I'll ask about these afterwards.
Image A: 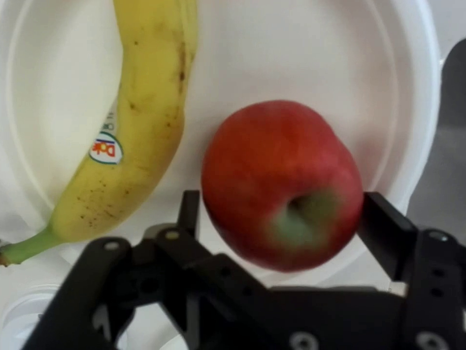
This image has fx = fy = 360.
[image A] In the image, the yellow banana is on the left.
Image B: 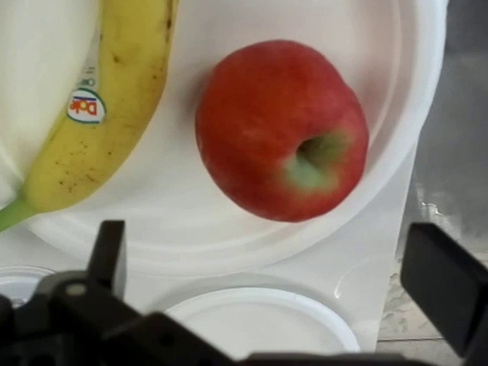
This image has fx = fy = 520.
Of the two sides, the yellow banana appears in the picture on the left.
